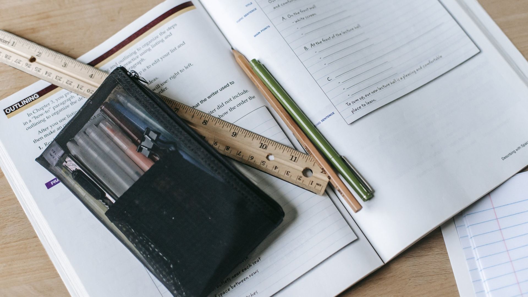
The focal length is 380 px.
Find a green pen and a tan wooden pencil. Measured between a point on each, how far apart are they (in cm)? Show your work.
Green pen: at (314, 134), depth ≈ 31.2 cm
Tan wooden pencil: at (297, 133), depth ≈ 31.6 cm
Gap across the image ≈ 1.3 cm
Depth gap = 31.6 − 31.2 = 0.4 cm
Distance = √(gap across the image² + depth gap²) = √(1.3² + 0.4²) = 1.4 cm
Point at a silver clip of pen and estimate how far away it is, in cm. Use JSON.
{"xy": [358, 174], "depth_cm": 30.5}
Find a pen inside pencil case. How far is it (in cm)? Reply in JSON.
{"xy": [85, 182], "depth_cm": 30.0}
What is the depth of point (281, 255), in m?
0.303
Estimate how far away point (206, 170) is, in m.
0.285
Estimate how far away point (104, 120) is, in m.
0.301
